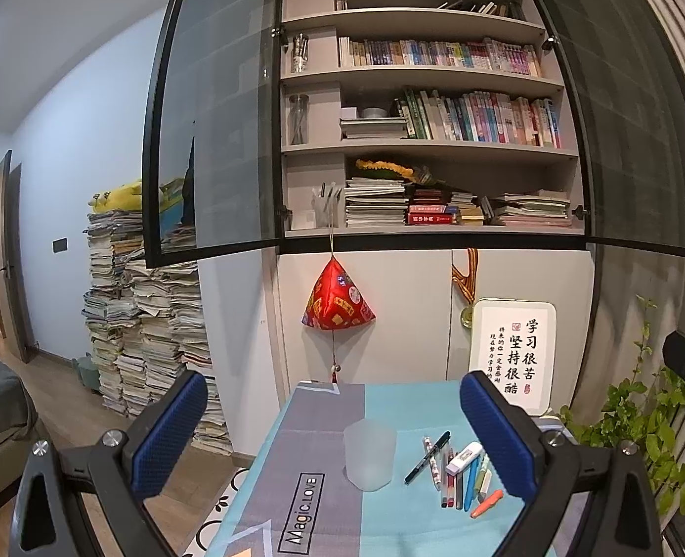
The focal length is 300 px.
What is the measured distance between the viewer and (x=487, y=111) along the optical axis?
87.1 cm

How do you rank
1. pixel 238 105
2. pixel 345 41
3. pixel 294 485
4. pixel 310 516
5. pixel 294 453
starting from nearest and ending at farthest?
pixel 310 516, pixel 294 485, pixel 294 453, pixel 238 105, pixel 345 41

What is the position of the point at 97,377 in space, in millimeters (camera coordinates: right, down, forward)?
(-1435, 567, 1276)

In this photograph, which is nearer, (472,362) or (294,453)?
(294,453)

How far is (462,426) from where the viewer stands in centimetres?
50.2

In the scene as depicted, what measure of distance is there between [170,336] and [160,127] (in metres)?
0.89

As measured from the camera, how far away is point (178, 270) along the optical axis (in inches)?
37.66

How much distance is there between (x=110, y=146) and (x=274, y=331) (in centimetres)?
158.8

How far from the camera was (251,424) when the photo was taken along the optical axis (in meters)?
0.95

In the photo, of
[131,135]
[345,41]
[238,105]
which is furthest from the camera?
[131,135]

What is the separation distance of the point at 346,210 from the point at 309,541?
83.5 centimetres

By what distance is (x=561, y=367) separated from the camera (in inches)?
32.61

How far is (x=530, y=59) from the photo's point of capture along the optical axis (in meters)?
0.79

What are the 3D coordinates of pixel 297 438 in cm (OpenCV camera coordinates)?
(-8.3, 29.3, 50.1)

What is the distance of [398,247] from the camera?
86.2 centimetres

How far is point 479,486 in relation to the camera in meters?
0.33

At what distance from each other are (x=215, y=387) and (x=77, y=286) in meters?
1.45

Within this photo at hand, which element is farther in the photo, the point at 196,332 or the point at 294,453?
the point at 196,332

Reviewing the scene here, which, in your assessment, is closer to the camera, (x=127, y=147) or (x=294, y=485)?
(x=294, y=485)

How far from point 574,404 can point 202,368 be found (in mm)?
1491

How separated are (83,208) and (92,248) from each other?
2.270ft

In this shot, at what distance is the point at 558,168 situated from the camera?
0.87 metres

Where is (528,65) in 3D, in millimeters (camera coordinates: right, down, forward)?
(727, -838, 799)
